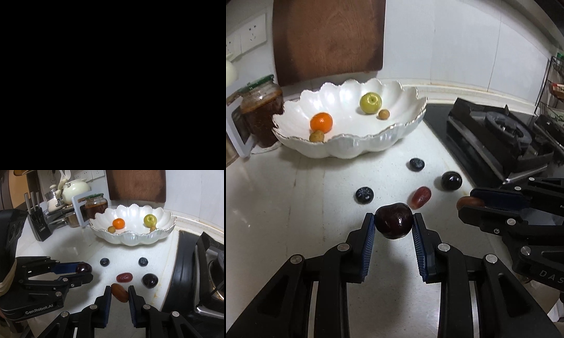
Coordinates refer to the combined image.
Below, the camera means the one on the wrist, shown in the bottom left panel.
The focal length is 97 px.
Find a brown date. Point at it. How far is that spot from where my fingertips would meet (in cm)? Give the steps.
Where the fingertips would meet: pixel (120, 288), depth ≈ 12.9 cm
Brown date: pixel (119, 293), depth ≈ 11.1 cm
Forward = object depth − fingertip depth = 11.1 − 12.9 = -1.8 cm
Right of the fingertips ≈ -0.1 cm
Down from the fingertips ≈ 0.0 cm
Straight-line distance = √(forward² + right² + down²) = √((-1.8)² + (-0.1)² + 0.0²) = 1.8 cm
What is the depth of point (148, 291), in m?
0.167
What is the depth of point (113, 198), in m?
0.397
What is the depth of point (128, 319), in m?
0.135
